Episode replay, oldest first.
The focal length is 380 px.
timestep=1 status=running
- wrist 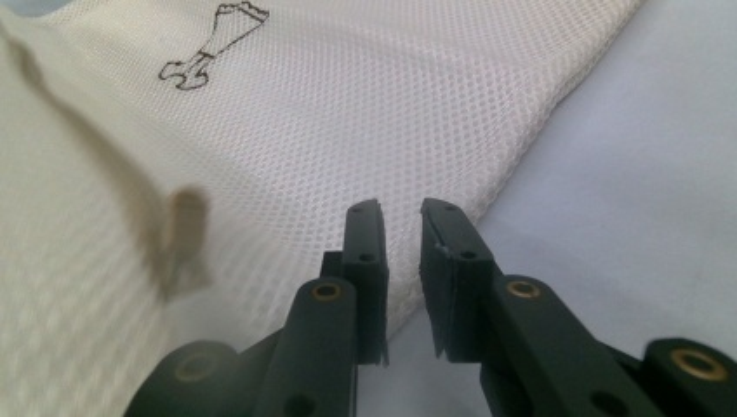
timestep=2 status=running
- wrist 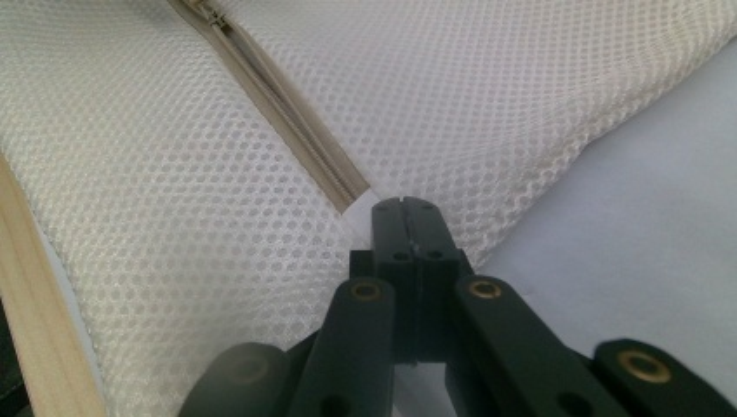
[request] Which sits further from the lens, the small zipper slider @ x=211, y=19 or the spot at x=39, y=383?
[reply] The small zipper slider @ x=211, y=19
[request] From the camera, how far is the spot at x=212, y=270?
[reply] 3.4 inches
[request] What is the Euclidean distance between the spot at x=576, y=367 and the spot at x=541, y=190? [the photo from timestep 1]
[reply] 3.9 inches
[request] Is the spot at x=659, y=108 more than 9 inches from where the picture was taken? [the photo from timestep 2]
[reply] No
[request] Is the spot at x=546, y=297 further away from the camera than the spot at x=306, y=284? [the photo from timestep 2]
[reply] Yes
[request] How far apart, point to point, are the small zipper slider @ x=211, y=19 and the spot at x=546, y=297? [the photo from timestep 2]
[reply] 6.3 inches
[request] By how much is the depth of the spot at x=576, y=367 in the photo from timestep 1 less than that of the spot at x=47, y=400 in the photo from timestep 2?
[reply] 2.2 inches
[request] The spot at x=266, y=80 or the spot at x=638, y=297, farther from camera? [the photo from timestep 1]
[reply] The spot at x=266, y=80
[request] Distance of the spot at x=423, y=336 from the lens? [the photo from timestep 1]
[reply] 3.9 inches
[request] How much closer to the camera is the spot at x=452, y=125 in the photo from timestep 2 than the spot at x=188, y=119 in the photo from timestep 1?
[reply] 2.9 inches
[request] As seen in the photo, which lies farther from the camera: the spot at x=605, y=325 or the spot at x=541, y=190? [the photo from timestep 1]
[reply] The spot at x=541, y=190
